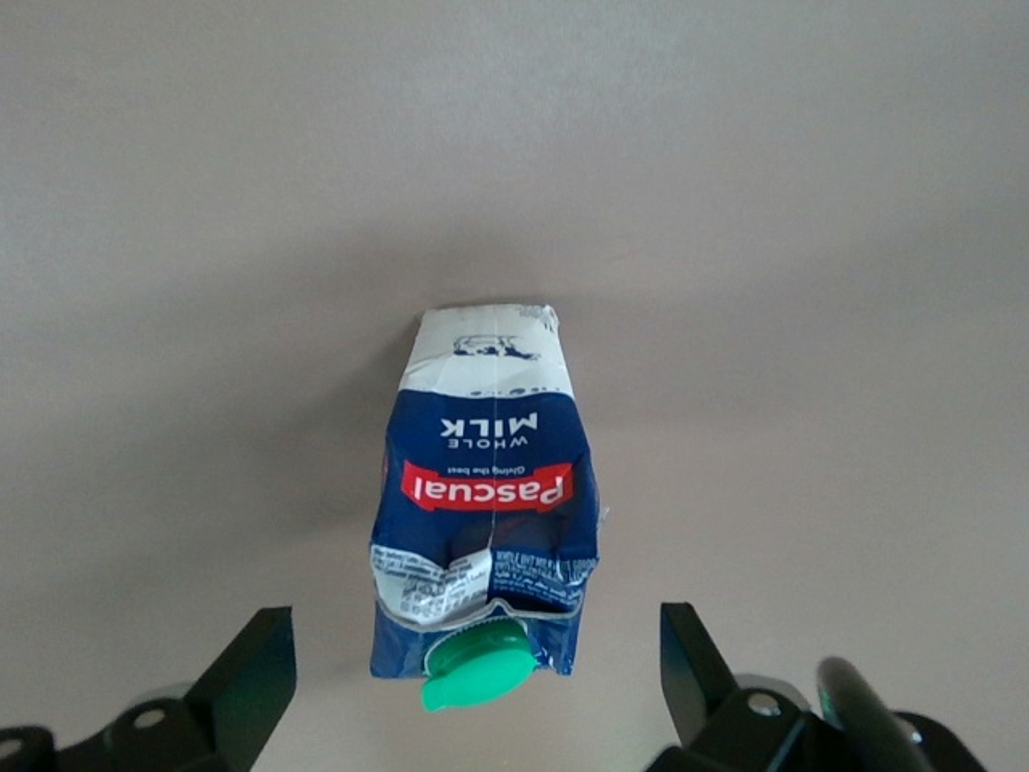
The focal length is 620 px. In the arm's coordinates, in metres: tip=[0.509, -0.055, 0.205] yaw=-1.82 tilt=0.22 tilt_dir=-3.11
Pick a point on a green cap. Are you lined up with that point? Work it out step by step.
Green cap: pixel (478, 666)
Going straight down, the gripper lands at: (476, 596)
Gap right in the image ≈ 0.000 m
Gap up in the image ≈ -0.023 m
Image right, in the arm's axes = (cos(yaw), sin(yaw)) = (cos(-1.82), sin(-1.82)) = (-0.247, -0.969)
Image up, in the arm's axes = (-sin(yaw), cos(yaw)) = (0.969, -0.247)
Move = gap right × image right + gap up × image up = 0.000 × (-0.247, -0.969) + (-0.023) × (0.969, -0.247) = (-0.022, 0.006) m
New position = tip + move = (0.509, -0.055) + (-0.022, 0.006) = (0.487, -0.049) m
Length of the move = √((-0.022)² + 0.006²) = 0.023 m
Lined up (within 0.02 m)? 0.023 ≥ 0.02, so no
